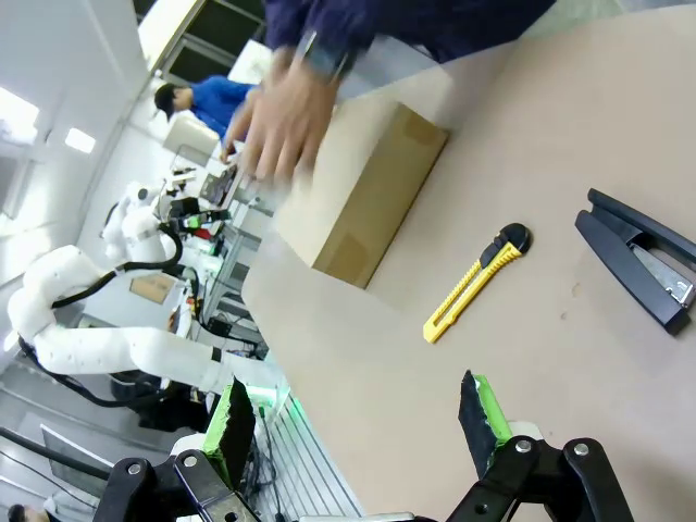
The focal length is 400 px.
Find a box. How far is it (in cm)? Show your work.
Position in the image: (339, 218)
Opposite edges: (312, 267), (402, 104)
Size in pixels = √((402 − 312)² + (267 − 104)²) = 186 px
Real size ≈ 24.1 cm
Depth = focal length × real size / size in pixels = 400 × 24.1 / 186 = 51.8 cm
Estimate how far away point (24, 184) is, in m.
2.429
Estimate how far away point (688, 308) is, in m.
0.188
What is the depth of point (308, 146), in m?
0.443
